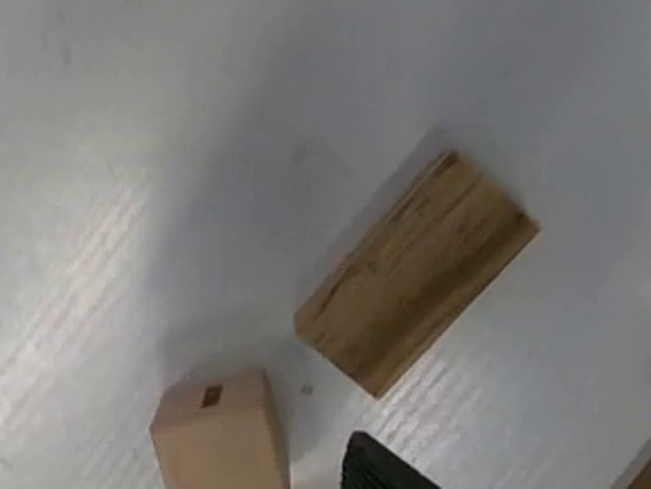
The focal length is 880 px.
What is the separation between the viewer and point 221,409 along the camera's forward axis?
21.8 centimetres

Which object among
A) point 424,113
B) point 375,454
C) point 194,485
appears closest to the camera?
point 375,454

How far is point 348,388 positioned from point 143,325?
0.196 feet

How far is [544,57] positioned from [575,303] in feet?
0.209

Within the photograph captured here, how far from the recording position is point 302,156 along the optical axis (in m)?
0.237

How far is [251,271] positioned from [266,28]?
0.063m

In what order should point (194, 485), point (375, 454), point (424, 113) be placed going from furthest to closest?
point (424, 113) → point (194, 485) → point (375, 454)

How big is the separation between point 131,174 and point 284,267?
0.048m

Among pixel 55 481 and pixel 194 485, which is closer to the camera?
pixel 194 485

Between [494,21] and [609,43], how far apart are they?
0.094ft

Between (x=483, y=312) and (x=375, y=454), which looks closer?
(x=375, y=454)

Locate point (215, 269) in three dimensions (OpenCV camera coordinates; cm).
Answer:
(-3.0, 0.7, 24.0)

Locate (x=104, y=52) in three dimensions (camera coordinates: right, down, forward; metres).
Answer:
(-0.058, -0.050, 0.231)

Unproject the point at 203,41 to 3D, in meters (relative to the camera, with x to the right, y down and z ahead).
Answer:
(-0.032, -0.052, 0.231)

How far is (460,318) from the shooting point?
245mm

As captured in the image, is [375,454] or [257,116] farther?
[257,116]

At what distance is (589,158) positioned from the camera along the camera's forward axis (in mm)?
241

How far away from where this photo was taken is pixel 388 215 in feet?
0.760

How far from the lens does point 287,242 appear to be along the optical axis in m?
0.240

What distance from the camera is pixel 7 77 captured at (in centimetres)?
23.0

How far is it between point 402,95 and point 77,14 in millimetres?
86

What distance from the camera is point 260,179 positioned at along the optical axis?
23.7 centimetres

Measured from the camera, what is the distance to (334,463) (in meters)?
0.249
